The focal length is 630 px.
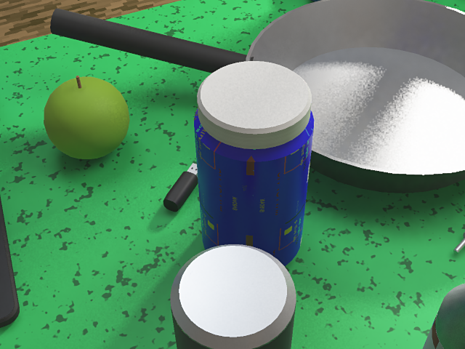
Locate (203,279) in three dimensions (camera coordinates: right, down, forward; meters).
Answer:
(-0.012, 0.044, 0.264)

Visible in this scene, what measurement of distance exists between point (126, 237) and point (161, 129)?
4.62 inches

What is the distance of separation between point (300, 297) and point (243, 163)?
0.119m

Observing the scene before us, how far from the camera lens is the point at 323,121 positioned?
0.532m

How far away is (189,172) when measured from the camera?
47.8cm

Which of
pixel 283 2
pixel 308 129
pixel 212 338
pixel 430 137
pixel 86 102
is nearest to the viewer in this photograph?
pixel 212 338

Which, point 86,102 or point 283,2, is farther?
point 283,2

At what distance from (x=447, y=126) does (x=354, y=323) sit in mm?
212

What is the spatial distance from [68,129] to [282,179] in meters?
0.189

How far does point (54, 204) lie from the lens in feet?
1.556

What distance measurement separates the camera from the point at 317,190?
1.580 ft

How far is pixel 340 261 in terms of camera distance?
434mm

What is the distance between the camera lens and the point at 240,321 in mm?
250

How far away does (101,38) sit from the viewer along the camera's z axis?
525 mm

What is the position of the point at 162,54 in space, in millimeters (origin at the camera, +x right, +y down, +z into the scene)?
(-59, -101, 526)

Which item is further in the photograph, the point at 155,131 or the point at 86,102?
the point at 155,131

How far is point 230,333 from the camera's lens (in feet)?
0.808
